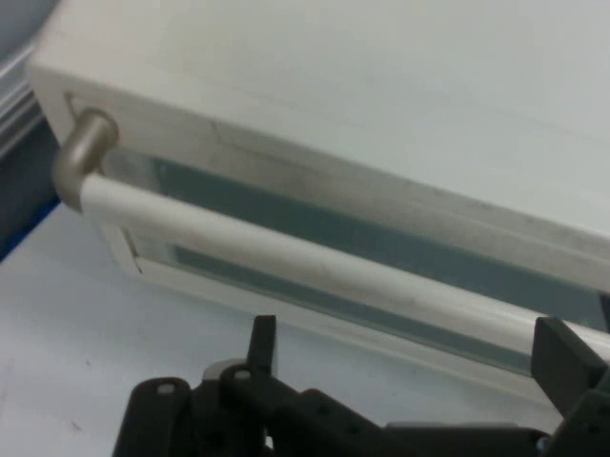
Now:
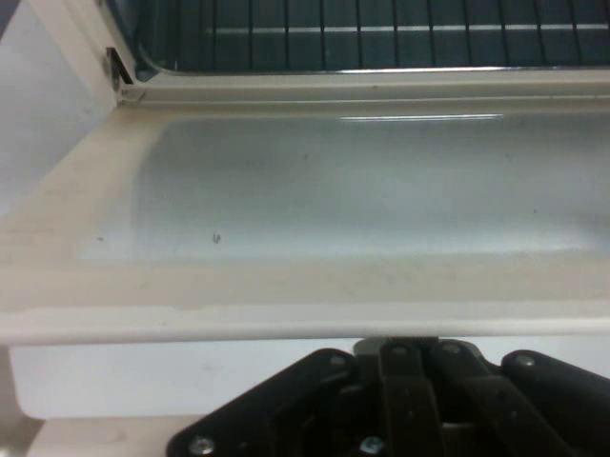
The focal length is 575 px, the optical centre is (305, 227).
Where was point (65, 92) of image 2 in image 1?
[103, 246]
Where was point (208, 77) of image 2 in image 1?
[199, 277]
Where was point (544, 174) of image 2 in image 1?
[408, 413]
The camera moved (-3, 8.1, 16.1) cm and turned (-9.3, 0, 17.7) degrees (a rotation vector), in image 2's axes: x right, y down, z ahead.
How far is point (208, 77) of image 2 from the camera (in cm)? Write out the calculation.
Match in image 1: (199, 277)
Lens distortion: small
Without the rotation = (199, 277) rotated by (9.3, 0, -17.7) degrees = (205, 215)
Shift in y = 215 − 77 = 138 px
Pixels from centre = 215 − 227 = -12 px
Depth = (focal length × move down − pixels from centre × move ahead) / shift = (575 × 8.1 − (-12) × 16.1) / 138 = (4657.5 − (-193.2)) / 138 = 4850.7 / 138 = 35.1 cm
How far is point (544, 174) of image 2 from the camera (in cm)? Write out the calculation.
Match in image 1: (408, 413)
Lens distortion: small
Without the rotation = (408, 413) rotated by (9.3, 0, -17.7) degrees = (441, 277)
Shift in x = 441 − 544 = -103 px
Pixels from centre = 441 − 305 = 136 px
Depth = (focal length × move right − pixels from centre × move ahead) / shift = (575 × (-3) − 136 × 16.1) / (-103) = (-1725 − 2189.6) / (-103) = -3914.6 / (-103) = 38.0 cm
